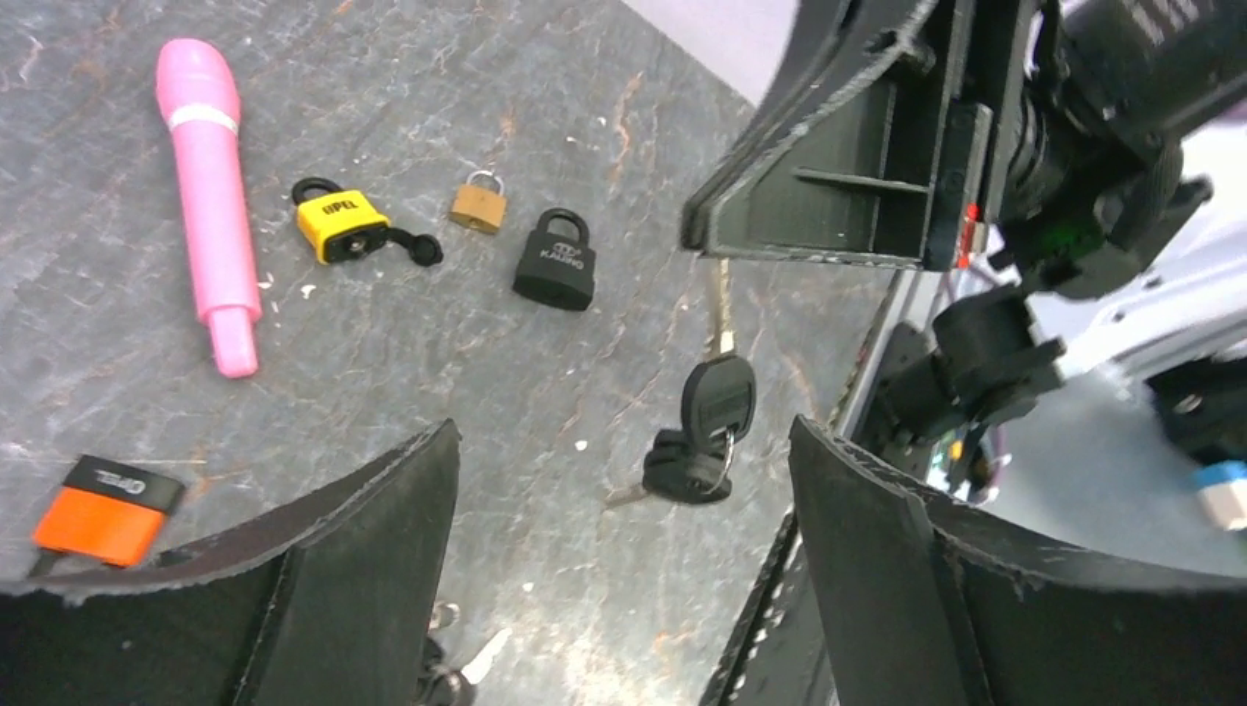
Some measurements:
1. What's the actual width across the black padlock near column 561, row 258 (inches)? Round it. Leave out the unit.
2
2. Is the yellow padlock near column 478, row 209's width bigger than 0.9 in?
yes
